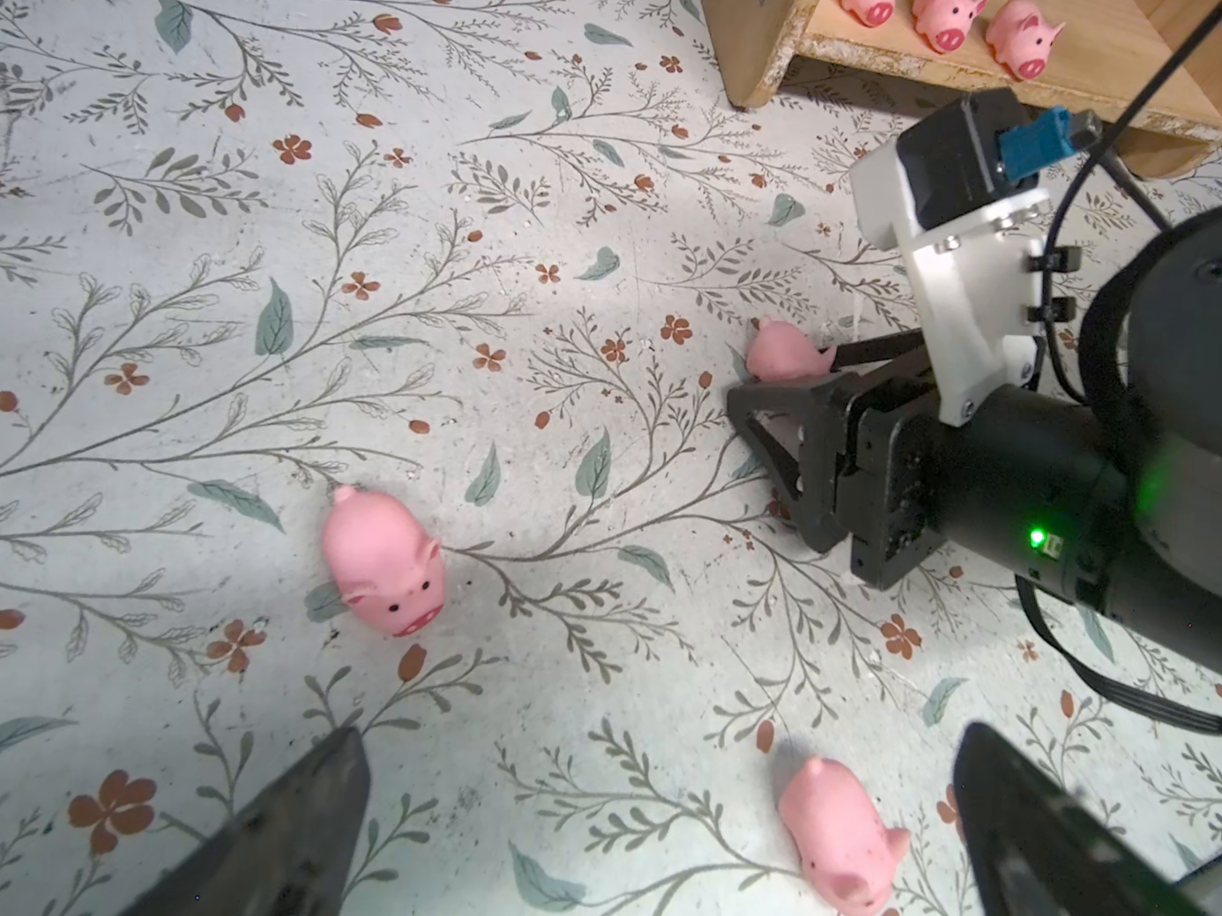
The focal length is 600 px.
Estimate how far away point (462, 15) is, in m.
0.356
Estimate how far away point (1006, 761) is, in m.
0.083
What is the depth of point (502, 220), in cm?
29.9
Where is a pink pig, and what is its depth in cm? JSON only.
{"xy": [380, 550], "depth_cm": 19.4}
